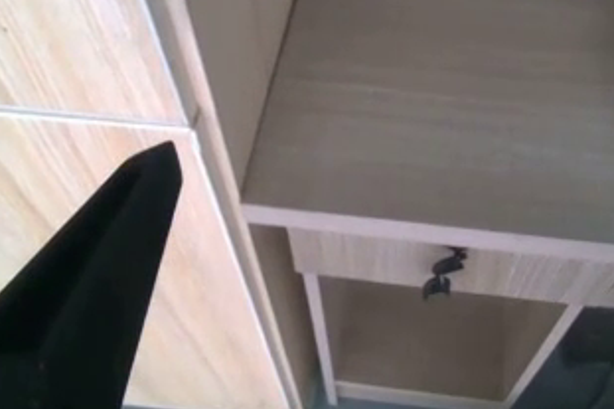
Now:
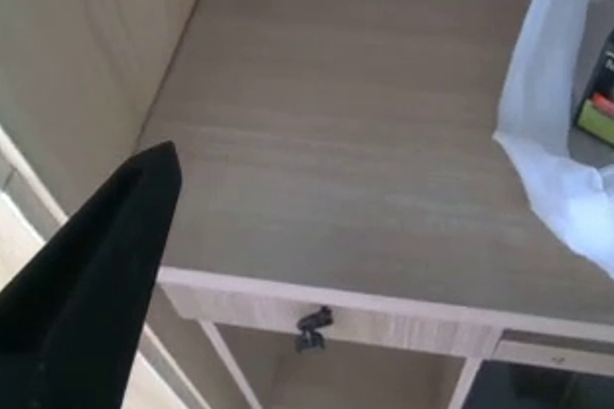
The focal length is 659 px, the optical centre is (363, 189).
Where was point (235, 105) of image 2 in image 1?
[356, 64]
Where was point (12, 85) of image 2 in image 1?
[208, 26]
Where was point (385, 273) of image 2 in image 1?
[524, 215]
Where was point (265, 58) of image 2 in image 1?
[378, 20]
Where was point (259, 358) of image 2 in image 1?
[333, 328]
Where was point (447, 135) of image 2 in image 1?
[562, 89]
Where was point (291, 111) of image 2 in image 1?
[410, 69]
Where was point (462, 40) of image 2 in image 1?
[563, 3]
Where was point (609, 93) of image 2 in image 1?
out of view
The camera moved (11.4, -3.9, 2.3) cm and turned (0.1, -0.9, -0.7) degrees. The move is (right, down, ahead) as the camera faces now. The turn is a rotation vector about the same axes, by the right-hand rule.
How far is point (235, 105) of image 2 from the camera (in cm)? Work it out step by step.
In image 1: (356, 64)
Lens distortion: small
Without the rotation = (356, 64) rotated by (-0.1, 0.9, 0.7) degrees = (368, 65)
Shift in x = 368 - 235 = 133 px
Pixels from centre = 368 - 363 = 5 px
Depth = (focal length * move right - pixels from centre * move ahead) / shift = (659 * 11.4 - 5 * 2.3) / 133 = (7512.6 - 11.5) / 133 = 7501.1 / 133 = 56.4 cm
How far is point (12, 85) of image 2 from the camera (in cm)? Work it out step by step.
In image 1: (208, 26)
Lens distortion: small
Without the rotation = (208, 26) rotated by (-0.1, 0.9, 0.7) degrees = (221, 26)
Shift in x = 221 - 12 = 209 px
Pixels from centre = 221 - 363 = -142 px
Depth = (focal length * move right - pixels from centre * move ahead) / shift = (659 * 11.4 - (-142) * 2.3) / 209 = (7512.6 - (-326.6)) / 209 = 7839.2 / 209 = 37.5 cm
